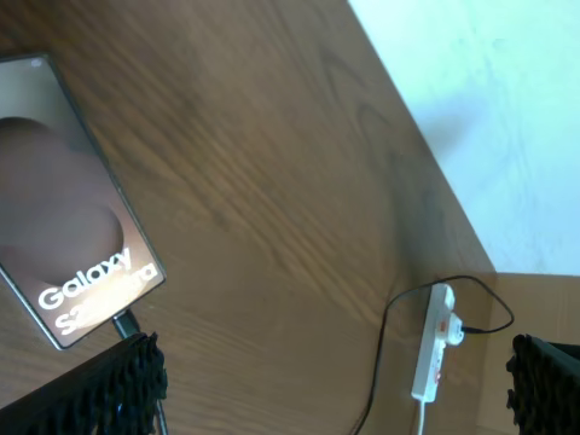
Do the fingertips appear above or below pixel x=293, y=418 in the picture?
above
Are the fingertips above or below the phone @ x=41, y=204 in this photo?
below
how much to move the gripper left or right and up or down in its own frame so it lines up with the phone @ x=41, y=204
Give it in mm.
176 to the left, then 20 down
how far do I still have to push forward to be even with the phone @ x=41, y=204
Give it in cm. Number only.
13.5
